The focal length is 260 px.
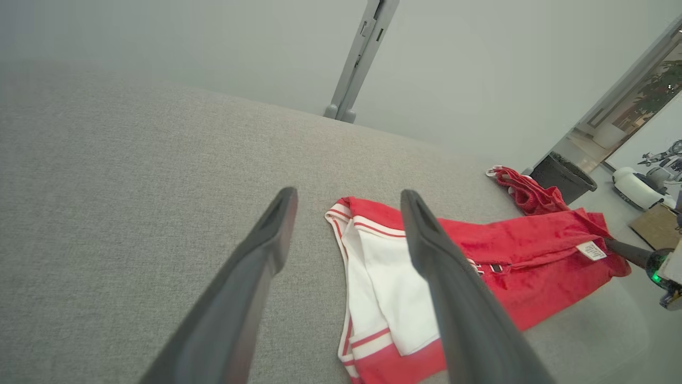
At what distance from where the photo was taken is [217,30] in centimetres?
65.0

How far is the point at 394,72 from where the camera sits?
0.828 m

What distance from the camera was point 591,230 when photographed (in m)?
0.374

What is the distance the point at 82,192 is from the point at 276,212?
9.41 inches

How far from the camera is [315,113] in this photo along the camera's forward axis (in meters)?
0.870

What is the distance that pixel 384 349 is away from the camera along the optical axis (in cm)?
21.2

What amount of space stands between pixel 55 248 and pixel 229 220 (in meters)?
0.126

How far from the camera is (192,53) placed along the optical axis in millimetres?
672

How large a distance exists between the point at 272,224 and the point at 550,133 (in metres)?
1.390

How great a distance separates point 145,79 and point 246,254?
0.446 meters

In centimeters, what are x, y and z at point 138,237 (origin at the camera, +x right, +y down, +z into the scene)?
(-16.6, 4.4, 20.8)

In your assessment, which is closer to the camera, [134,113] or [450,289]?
[450,289]

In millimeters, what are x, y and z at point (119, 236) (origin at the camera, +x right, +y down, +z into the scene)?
(-179, 43, 203)

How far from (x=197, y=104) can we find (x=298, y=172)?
7.38 inches

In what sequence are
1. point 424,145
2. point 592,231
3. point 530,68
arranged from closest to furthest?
point 592,231
point 424,145
point 530,68

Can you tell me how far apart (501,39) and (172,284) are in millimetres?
1031

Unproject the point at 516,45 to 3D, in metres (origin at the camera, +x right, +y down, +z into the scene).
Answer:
(0.568, -0.449, 0.821)

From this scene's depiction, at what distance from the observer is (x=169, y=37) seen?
2.089ft

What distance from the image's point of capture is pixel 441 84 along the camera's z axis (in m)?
0.878

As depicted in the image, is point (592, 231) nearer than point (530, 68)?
Yes

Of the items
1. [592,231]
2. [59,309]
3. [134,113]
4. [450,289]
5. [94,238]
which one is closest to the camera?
[450,289]

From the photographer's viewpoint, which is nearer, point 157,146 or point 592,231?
point 157,146

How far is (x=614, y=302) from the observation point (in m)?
0.425
